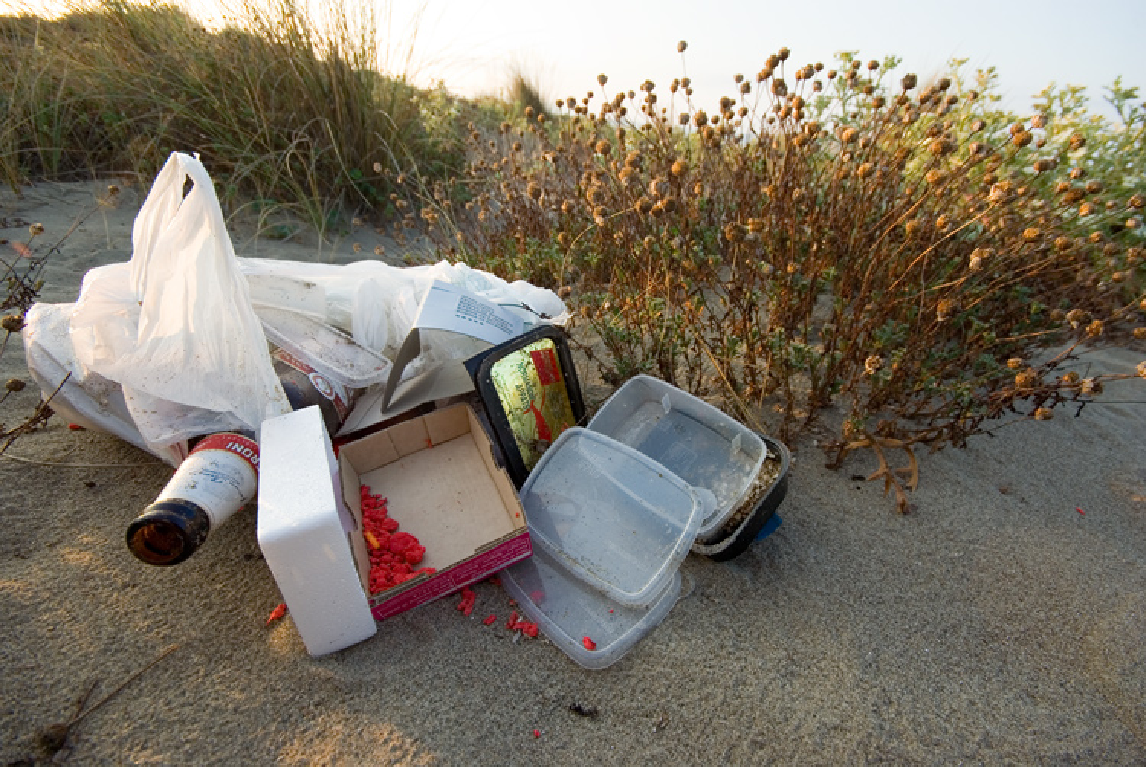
how wide the plastic lid near x=610, y=515 is (cm)? Answer: ~11.4 centimetres.
camera to the crumpled plastic bag near x=178, y=318 distance pls
Answer in cm. Answer: ~61.8 centimetres.
What is the Euclidean distance between the white styrofoam box near x=310, y=533 and the clear plastic container near x=686, y=443 (cm)? Answer: ~34.9 centimetres.
Depth-wise, the white styrofoam box near x=310, y=533 or the clear plastic container near x=686, y=443: which comes first? Answer: The white styrofoam box.
